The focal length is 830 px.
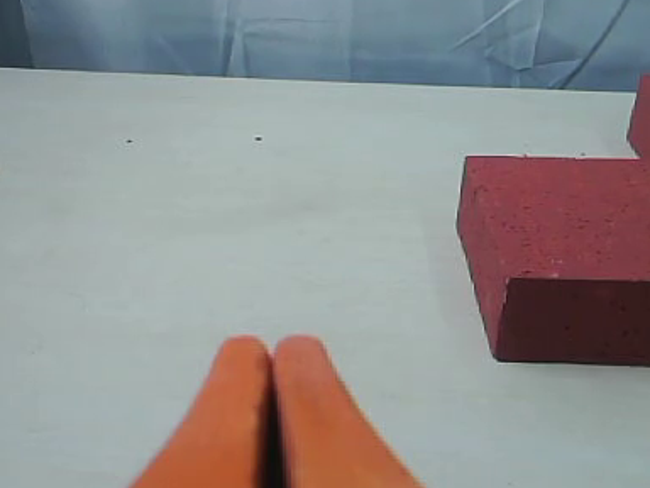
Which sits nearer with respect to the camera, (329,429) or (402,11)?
(329,429)

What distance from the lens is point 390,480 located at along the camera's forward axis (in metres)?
0.082

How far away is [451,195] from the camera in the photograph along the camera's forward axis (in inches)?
21.31

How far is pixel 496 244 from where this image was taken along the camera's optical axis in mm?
405

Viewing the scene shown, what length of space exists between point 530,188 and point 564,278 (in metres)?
0.079

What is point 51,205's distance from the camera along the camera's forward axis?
1.685 ft

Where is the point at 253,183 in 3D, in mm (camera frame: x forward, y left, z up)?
(545, 47, 39)

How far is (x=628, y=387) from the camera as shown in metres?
0.402

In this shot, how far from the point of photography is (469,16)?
0.716m

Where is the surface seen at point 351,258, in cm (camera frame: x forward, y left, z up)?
(47.8, -1.5, -0.8)

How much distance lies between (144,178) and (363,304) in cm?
18.9

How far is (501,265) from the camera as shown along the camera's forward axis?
0.394 m

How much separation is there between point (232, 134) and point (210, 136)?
0.016 meters

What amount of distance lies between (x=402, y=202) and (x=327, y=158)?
0.074 metres

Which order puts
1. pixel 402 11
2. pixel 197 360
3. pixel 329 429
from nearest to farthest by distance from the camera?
pixel 329 429 < pixel 197 360 < pixel 402 11

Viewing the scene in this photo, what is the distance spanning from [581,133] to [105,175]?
34.4 centimetres

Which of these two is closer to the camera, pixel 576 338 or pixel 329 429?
pixel 329 429

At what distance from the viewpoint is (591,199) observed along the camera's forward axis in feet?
1.459

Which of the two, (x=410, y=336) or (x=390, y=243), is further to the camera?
(x=390, y=243)

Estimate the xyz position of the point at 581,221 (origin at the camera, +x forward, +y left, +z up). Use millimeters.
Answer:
(427, -127, 12)

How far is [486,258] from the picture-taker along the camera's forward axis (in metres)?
0.426

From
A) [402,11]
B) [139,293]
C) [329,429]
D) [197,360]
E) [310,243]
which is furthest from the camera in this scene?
[402,11]

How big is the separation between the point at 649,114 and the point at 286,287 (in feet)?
0.947
